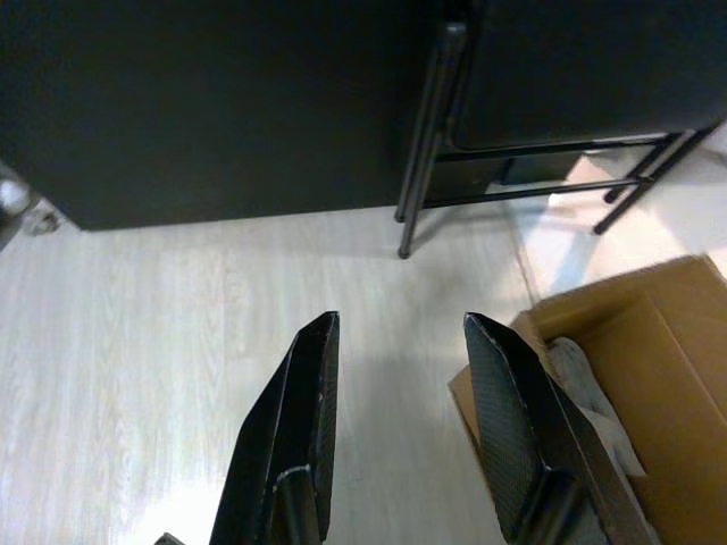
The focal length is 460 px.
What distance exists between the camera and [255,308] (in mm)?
827

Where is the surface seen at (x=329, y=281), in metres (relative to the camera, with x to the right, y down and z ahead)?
(-0.058, 0.022, 0.848)

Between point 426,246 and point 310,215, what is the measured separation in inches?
9.12

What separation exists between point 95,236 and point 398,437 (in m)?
0.68

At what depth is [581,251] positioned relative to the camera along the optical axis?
2.878ft

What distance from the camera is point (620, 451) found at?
1.998 feet

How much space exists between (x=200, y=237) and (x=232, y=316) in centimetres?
17.6

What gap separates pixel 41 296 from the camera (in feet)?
2.78

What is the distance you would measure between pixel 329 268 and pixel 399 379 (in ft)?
0.78

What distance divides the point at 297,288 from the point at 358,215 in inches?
7.44

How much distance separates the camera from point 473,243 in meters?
0.88

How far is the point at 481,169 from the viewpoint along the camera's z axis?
81.0cm

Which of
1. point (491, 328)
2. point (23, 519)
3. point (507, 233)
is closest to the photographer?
point (491, 328)

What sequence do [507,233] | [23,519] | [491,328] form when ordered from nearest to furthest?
[491,328] < [23,519] < [507,233]

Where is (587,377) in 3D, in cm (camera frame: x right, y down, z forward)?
(31.3, 15.0, 64.0)

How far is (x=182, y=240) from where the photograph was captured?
886 millimetres

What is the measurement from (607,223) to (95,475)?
0.96 metres

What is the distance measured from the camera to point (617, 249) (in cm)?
87.9

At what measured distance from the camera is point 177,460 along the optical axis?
0.72 metres

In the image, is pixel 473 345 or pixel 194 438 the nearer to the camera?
pixel 473 345

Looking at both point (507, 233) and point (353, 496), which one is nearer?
point (353, 496)

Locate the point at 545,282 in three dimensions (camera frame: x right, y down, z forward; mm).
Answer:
(338, 24, 851)

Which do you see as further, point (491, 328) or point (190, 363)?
point (190, 363)
